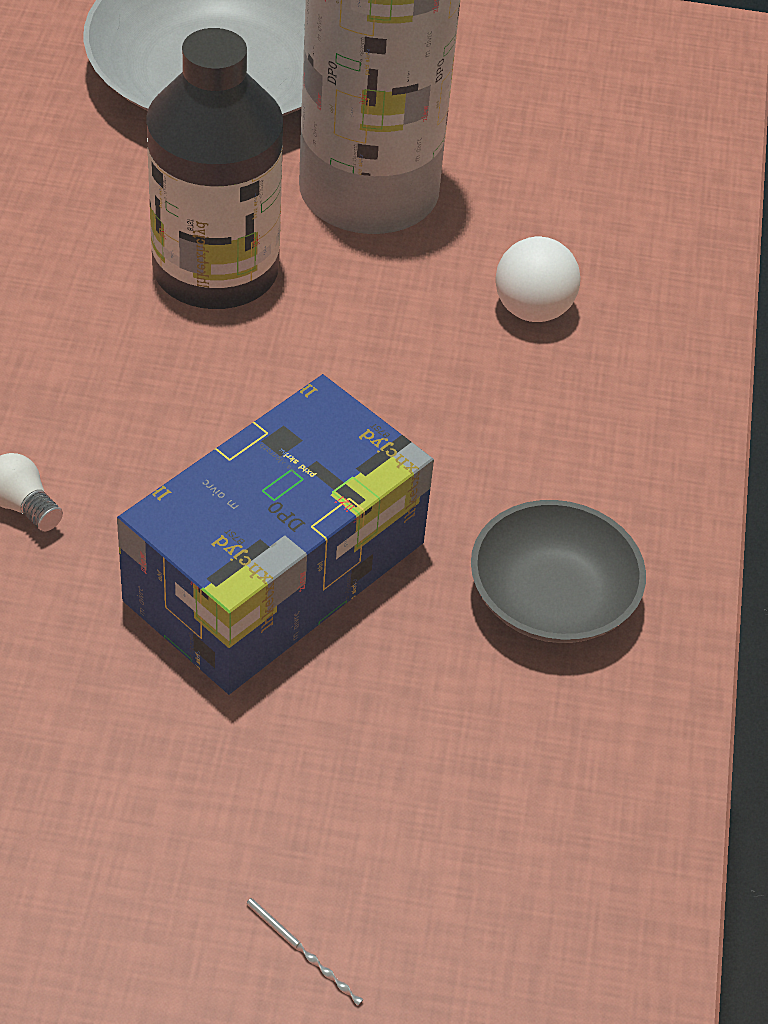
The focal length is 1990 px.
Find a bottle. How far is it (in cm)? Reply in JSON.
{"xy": [215, 177], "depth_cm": 94.1}
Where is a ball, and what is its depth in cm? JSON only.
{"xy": [537, 279], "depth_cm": 98.5}
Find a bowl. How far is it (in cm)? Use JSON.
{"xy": [558, 570], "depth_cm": 91.1}
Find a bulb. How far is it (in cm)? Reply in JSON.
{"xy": [26, 492], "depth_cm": 90.0}
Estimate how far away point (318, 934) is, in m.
0.792
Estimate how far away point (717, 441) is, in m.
0.973
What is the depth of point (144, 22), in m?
1.137
